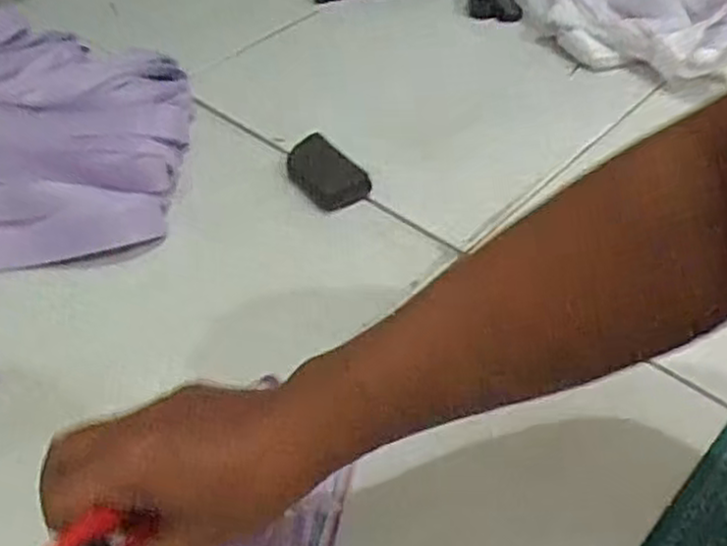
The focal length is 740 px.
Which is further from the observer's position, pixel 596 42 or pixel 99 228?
pixel 596 42

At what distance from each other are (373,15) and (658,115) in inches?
12.66

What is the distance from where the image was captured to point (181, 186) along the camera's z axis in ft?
2.113

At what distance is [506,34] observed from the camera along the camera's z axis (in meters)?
0.855

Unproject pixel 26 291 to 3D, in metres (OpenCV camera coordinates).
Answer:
(-0.262, 0.014, 0.577)

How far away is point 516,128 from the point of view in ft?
2.624

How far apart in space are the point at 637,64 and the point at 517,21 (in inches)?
6.10

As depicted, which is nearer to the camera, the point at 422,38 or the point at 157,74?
the point at 157,74

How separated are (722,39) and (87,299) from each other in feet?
2.159

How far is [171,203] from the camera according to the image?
2.079 ft

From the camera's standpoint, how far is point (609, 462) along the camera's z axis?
50.2 centimetres

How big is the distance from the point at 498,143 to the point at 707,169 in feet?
1.752

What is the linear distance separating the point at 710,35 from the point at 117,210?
1.991 feet

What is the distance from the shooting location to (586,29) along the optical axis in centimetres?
80.6

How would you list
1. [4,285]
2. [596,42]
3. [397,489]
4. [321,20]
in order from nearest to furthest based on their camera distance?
[397,489] → [4,285] → [596,42] → [321,20]

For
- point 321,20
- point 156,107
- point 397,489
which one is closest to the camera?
point 397,489

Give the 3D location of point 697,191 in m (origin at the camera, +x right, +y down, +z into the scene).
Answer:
(0.136, -0.033, 0.303)

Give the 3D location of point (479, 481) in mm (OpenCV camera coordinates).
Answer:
(79, 142, 506)

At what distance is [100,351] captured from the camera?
1.774 feet

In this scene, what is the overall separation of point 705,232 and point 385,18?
583mm

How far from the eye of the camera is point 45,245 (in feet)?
1.980

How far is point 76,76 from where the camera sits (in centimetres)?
74.3

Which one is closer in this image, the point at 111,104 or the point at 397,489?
the point at 397,489
